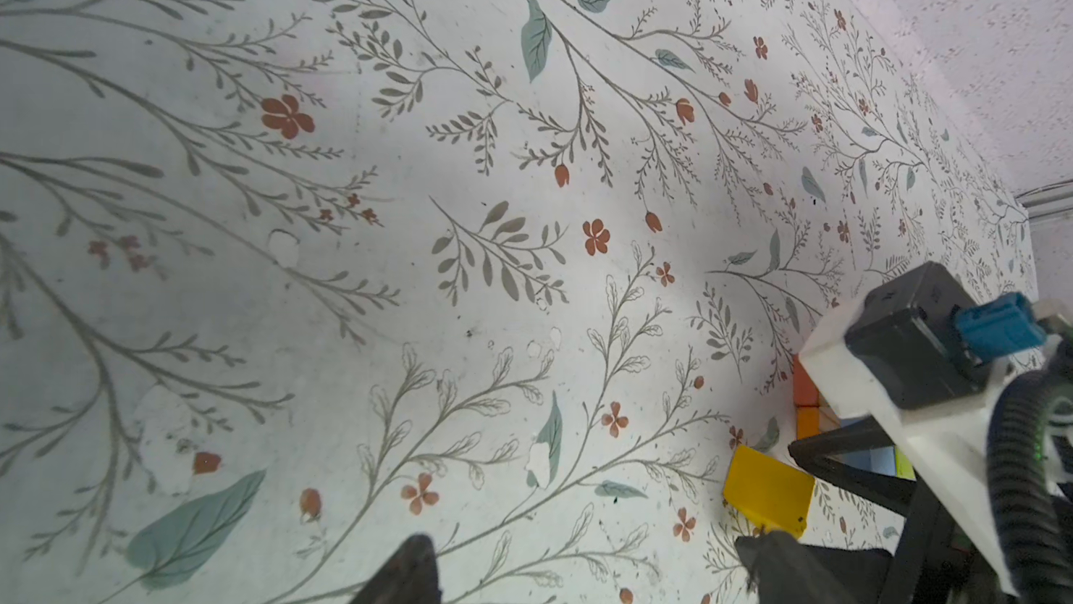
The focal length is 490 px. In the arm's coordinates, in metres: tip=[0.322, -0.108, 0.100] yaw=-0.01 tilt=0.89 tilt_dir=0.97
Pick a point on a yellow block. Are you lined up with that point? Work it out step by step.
Yellow block: at (769, 492)
Where the gripper would land if it went straight down: (439, 493)
Offset right in the image ≈ 0.163 m
Offset up in the image ≈ -0.012 m
Image right, in the arm's axes = (cos(yaw), sin(yaw)) = (cos(-0.01), sin(-0.01)) = (1.000, -0.010)
Image up, in the arm's axes = (-sin(yaw), cos(yaw)) = (0.010, 1.000)
Move = offset right * image right + offset up * image up = 0.163 * (1.000, -0.010) + (-0.012) * (0.010, 1.000) = (0.163, -0.014) m
New position = tip + move = (0.322, -0.108) + (0.163, -0.014) = (0.485, -0.122) m
Length of the move = sqrt(0.163^2 + (-0.014)^2) = 0.164 m
Lined up (within 0.02 m)? 0.164 >= 0.02, so no
